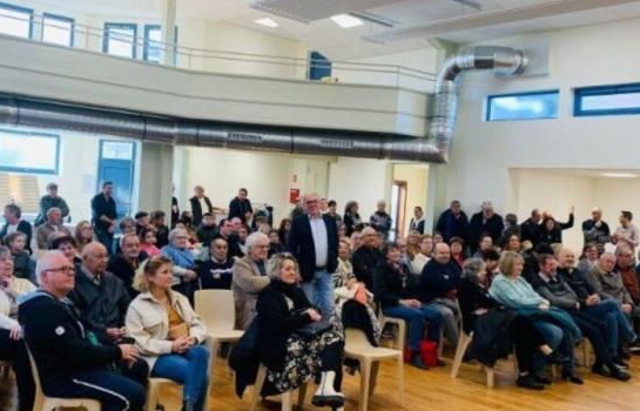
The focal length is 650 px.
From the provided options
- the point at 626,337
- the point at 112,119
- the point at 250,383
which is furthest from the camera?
the point at 112,119

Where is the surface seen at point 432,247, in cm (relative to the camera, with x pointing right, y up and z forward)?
(121, -45, 700)

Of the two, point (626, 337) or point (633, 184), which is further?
point (633, 184)

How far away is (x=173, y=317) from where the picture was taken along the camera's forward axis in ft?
12.3

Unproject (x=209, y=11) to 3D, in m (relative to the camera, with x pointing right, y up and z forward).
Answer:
(-2.12, 3.72, 12.46)

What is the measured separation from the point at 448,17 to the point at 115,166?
24.2 feet

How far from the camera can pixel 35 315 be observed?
2.96 m

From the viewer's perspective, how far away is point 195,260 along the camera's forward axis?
20.4ft

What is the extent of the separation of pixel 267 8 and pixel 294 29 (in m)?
4.47

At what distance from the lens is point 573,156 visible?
10205 mm

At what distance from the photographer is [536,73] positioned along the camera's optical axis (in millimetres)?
10678

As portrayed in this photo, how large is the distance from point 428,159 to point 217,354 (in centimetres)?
679

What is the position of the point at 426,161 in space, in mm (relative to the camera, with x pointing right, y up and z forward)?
(1887, 779, 11547)

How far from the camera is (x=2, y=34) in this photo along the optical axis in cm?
878

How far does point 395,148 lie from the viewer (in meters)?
11.3

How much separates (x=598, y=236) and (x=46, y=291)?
8538mm

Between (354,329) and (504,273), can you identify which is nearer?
(354,329)

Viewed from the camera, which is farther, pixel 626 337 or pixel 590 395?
pixel 626 337

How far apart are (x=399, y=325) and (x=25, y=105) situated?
21.1 feet

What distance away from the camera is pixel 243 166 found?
544 inches

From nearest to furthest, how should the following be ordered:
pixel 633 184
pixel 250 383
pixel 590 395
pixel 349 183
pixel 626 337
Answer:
pixel 250 383
pixel 590 395
pixel 626 337
pixel 633 184
pixel 349 183

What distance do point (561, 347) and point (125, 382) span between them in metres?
3.87

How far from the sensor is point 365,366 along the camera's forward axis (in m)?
4.35
